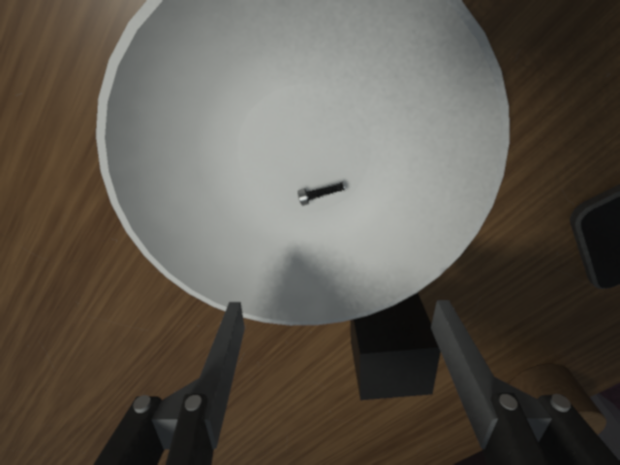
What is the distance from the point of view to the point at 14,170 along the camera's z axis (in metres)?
0.182

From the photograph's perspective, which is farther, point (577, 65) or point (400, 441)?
point (400, 441)

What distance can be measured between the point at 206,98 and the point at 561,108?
0.576 ft

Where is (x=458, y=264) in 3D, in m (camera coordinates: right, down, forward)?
(0.099, 0.022, 0.228)

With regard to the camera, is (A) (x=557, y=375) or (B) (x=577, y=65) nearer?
(B) (x=577, y=65)

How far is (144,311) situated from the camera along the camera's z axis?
0.790 feet

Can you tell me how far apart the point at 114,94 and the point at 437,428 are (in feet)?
1.255

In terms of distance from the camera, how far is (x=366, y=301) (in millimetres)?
188

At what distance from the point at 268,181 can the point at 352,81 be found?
0.214 ft

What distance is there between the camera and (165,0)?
10.8cm

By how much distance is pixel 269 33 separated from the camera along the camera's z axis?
14.0cm

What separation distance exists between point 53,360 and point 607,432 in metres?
2.165

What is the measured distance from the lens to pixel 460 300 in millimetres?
246

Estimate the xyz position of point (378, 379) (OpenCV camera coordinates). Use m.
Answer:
(0.043, 0.092, 0.214)

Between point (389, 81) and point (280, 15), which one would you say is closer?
point (280, 15)

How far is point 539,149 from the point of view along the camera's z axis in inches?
7.31

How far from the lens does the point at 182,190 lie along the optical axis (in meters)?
0.172
